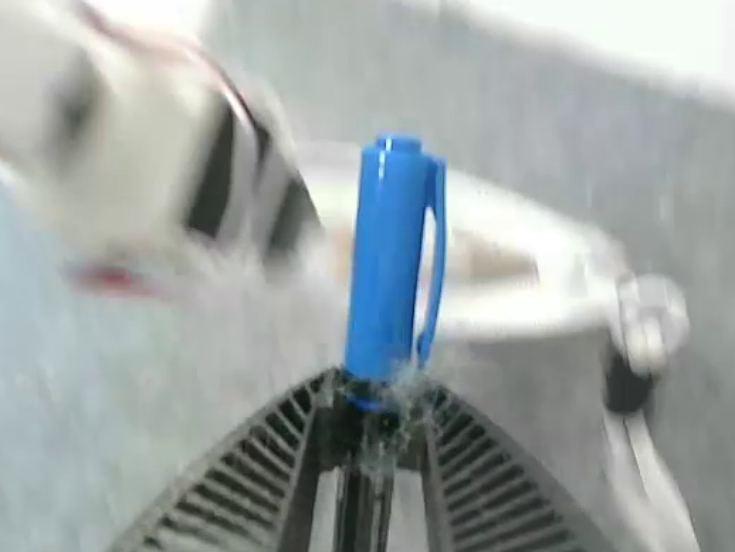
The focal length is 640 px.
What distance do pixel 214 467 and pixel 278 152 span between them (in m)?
0.10

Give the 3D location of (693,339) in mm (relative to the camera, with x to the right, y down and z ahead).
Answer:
(178, 35, 340)

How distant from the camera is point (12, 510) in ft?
1.12

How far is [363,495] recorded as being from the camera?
12.0cm

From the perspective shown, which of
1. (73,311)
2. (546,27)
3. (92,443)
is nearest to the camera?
(92,443)

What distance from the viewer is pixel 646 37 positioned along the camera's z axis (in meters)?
0.45

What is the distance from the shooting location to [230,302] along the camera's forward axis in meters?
0.41

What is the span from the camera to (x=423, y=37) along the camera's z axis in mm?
580

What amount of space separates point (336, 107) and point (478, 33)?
152mm

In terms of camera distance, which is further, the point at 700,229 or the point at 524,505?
the point at 700,229

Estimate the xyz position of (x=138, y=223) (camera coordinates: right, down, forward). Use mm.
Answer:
(-59, -14, 171)

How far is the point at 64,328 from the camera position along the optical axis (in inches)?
16.37

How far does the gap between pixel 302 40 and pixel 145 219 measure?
48.8cm

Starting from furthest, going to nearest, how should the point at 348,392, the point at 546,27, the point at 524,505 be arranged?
1. the point at 546,27
2. the point at 348,392
3. the point at 524,505

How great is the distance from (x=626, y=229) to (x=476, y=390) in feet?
0.49

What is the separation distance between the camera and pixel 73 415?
372 millimetres

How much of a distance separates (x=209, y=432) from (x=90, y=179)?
0.21 metres

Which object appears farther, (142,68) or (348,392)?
(142,68)

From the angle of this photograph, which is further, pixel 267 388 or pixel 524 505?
pixel 267 388

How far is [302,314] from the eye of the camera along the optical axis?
0.39m

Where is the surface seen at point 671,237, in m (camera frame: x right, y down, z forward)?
(0.189, -0.024, 0.386)

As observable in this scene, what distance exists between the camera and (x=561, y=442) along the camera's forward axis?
31.3 cm

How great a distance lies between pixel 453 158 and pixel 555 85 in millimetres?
112
